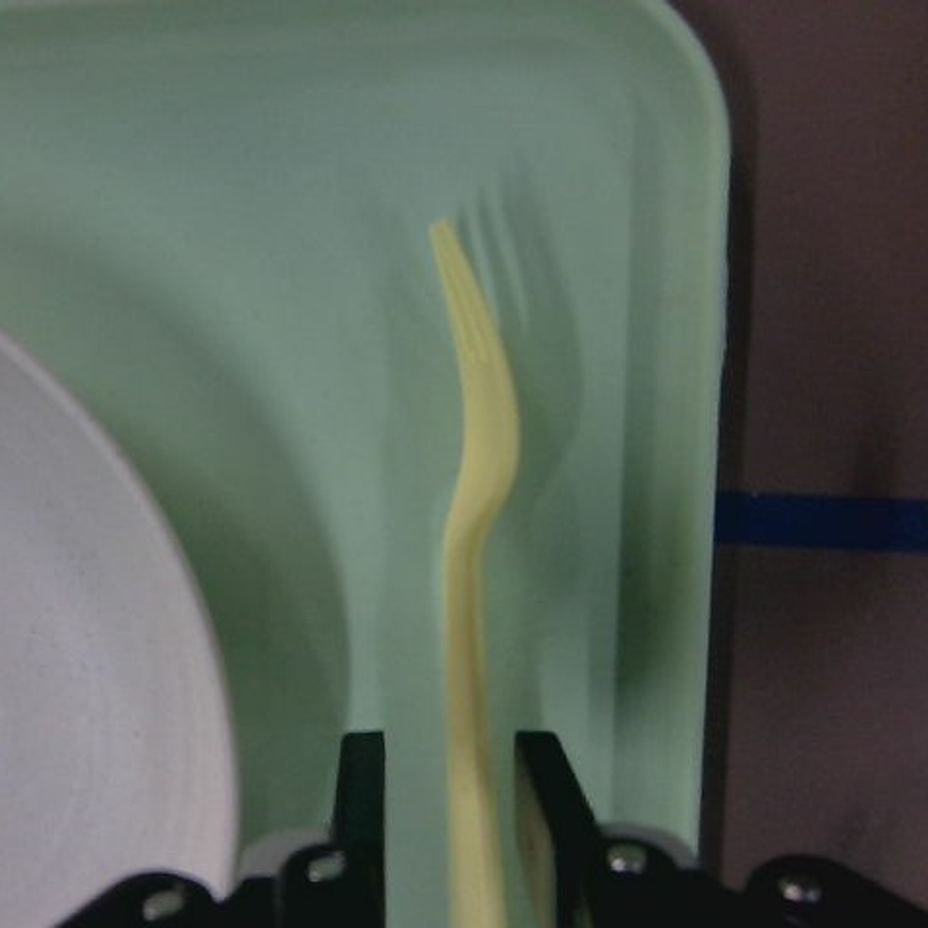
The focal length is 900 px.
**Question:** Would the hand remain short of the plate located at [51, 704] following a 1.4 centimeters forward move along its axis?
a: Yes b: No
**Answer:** a: Yes

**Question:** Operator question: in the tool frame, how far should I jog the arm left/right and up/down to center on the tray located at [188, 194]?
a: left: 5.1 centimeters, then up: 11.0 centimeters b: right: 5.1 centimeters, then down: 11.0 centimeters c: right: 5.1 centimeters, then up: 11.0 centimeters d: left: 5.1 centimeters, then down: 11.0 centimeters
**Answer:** a: left: 5.1 centimeters, then up: 11.0 centimeters

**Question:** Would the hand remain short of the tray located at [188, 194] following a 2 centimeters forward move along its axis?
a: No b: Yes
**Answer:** b: Yes

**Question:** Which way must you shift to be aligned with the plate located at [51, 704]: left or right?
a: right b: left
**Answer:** b: left

